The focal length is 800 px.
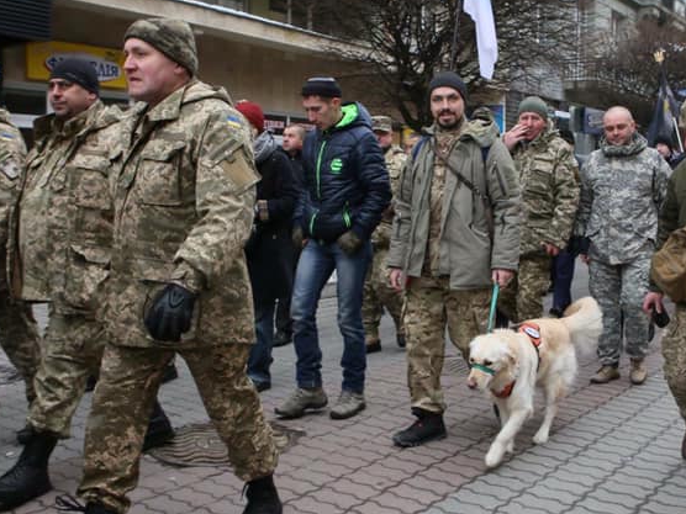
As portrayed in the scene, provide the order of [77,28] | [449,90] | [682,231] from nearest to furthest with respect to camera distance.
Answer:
[682,231] → [449,90] → [77,28]

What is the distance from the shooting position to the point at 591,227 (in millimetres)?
6775

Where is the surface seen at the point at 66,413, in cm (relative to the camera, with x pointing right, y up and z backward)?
(-140, -80, -429)

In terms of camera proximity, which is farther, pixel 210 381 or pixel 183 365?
pixel 183 365

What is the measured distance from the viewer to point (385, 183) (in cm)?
561

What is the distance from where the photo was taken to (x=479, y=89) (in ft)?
56.6

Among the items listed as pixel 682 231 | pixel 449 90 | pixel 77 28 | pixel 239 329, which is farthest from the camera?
pixel 77 28

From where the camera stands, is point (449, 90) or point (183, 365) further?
point (183, 365)

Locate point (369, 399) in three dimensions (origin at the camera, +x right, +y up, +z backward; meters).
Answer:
(0.21, -1.10, -6.19)

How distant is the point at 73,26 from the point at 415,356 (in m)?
13.6

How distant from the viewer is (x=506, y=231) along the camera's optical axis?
16.0 ft

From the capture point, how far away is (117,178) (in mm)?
3584

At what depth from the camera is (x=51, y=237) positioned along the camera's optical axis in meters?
4.47

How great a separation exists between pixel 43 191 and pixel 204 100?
4.93 ft

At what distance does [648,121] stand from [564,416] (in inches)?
991

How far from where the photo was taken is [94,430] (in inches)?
133

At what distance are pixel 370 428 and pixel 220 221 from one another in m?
2.65

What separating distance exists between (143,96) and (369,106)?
58.1 ft

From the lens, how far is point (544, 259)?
6.90 metres

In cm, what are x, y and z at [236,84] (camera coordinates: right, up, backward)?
(-249, 409, -1943)

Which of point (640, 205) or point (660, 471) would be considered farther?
point (640, 205)

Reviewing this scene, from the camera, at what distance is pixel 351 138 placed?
220 inches

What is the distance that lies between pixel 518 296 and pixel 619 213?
112 cm
